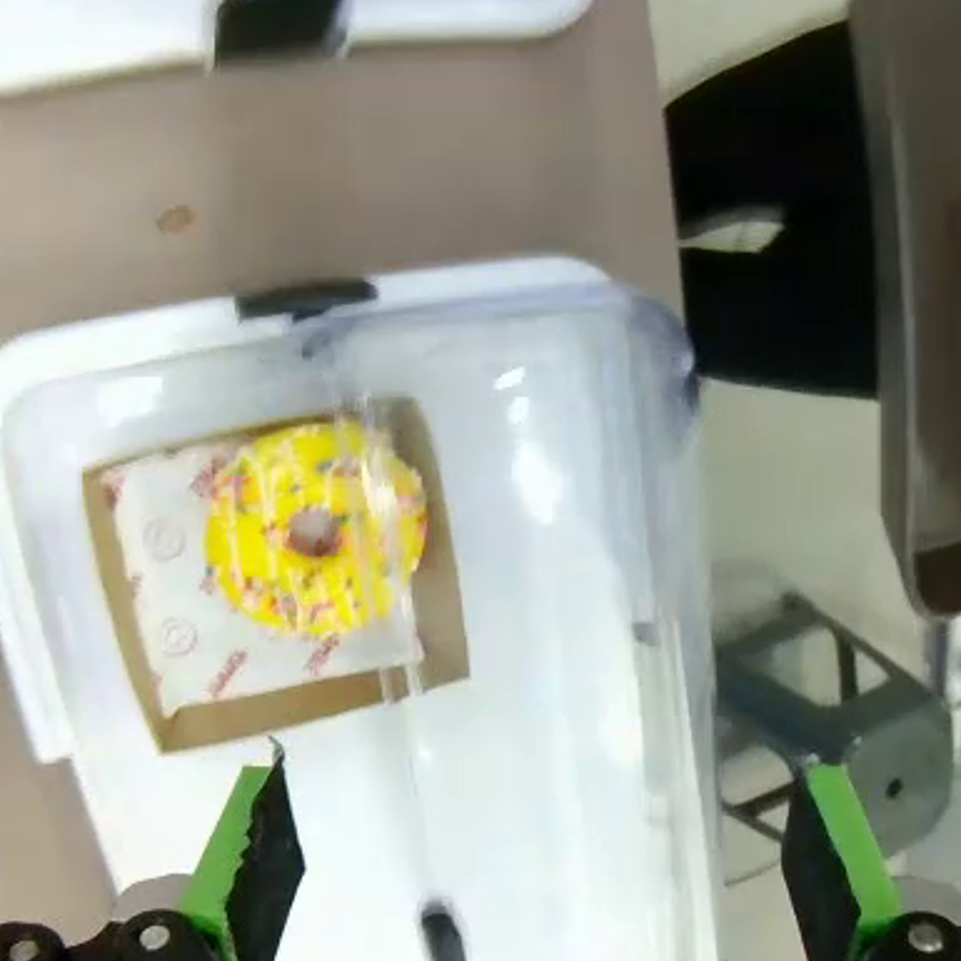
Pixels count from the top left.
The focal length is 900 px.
In a vertically flipped version of this photo, is the yellow donut on the right or left?
left

If the camera wanted to lean toward the yellow donut, which way would it lean, right or left?
left

